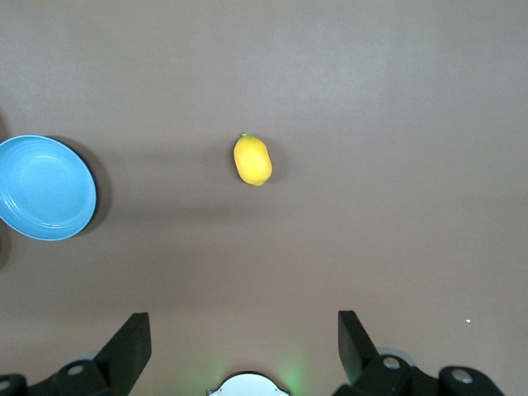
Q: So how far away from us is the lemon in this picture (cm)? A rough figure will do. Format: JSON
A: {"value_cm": 53}
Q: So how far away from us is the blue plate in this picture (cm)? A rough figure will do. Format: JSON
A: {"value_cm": 59}
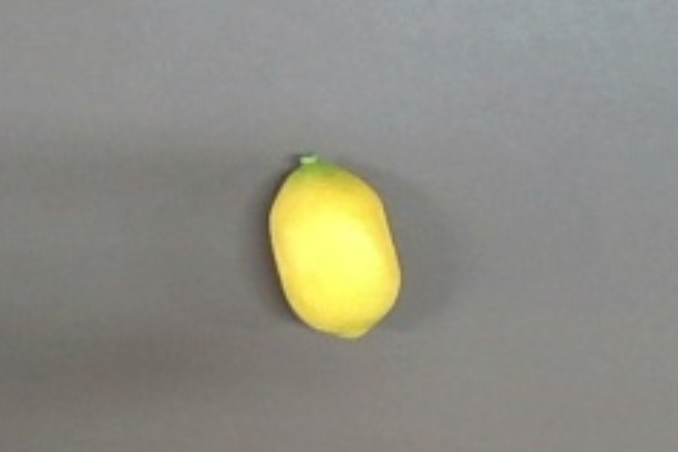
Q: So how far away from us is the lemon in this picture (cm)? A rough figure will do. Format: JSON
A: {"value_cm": 53}
